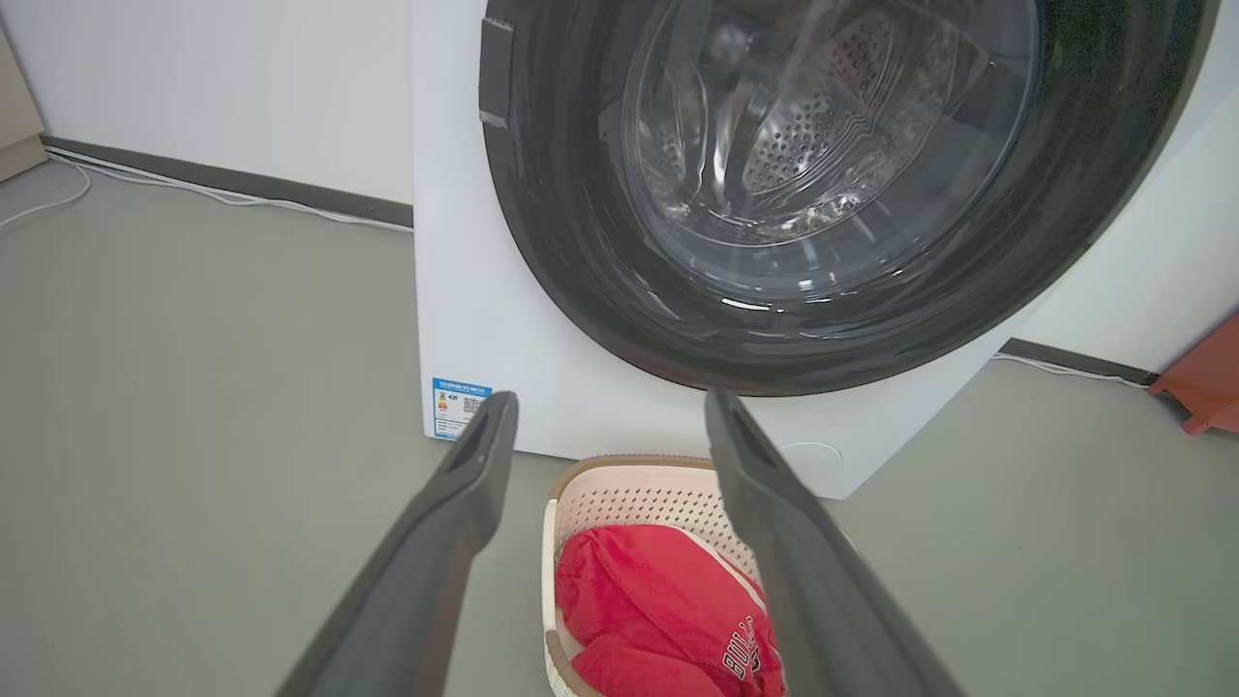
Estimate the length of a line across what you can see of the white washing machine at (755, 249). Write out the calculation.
True size ≈ 56.3 cm
Endpoints: (416, 249), (1086, 249)
Size in the image = 1086 - 416 = 670 px
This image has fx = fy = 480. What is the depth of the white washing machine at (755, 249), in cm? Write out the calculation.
Distance = focal length × true size / size in the image = 480 × 56.3 / 670 = 40.3 cm
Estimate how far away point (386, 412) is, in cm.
63.7
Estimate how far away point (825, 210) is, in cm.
43.5
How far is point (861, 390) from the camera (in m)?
0.522
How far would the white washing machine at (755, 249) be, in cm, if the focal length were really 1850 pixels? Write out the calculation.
Distance = focal length × true size / size in the image = 1850 × 56.3 / 670 = 155.5 cm
